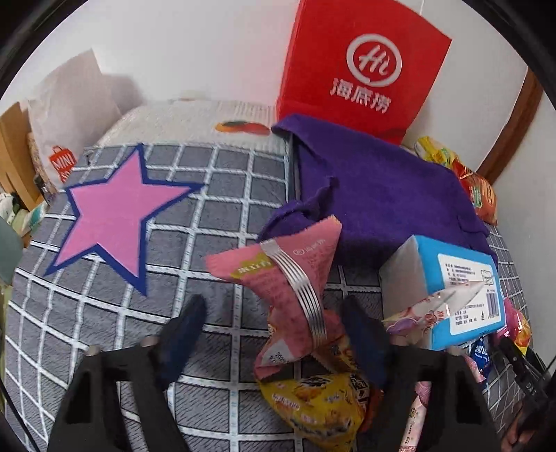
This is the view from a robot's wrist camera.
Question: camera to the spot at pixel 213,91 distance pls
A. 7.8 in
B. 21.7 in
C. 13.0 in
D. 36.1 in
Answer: C

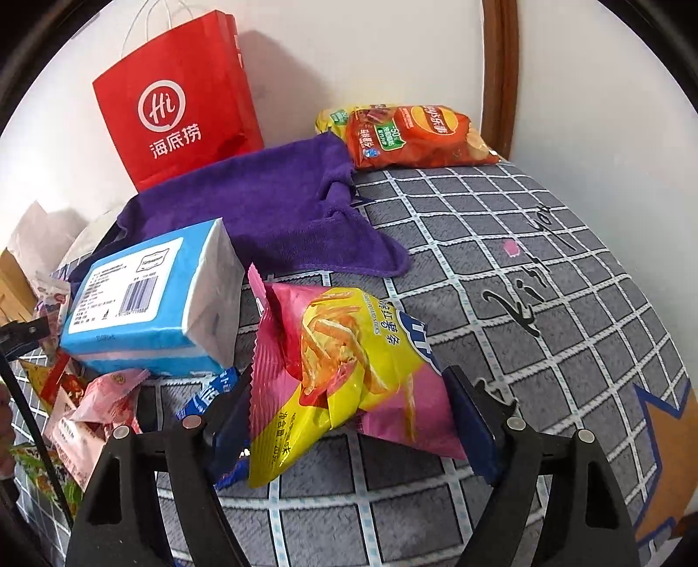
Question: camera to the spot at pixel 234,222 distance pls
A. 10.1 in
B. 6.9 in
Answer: A

